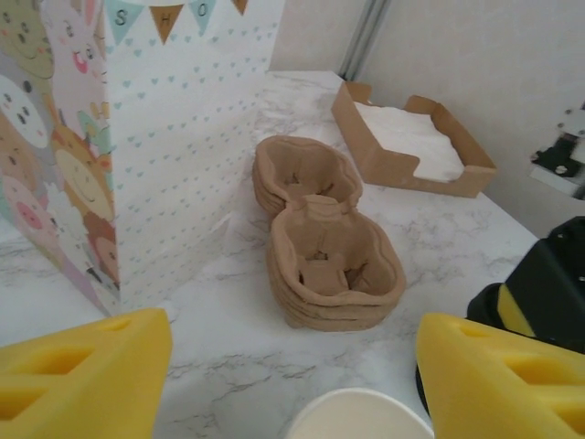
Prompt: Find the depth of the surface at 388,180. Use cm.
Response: 51.0 centimeters

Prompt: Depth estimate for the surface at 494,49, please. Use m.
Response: 0.593 meters

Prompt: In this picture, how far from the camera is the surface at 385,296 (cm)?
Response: 26.8 centimeters

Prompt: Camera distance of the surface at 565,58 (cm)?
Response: 52.4 centimeters

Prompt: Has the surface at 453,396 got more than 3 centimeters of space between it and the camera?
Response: yep

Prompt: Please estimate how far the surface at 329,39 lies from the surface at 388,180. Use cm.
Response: 40.0 centimeters

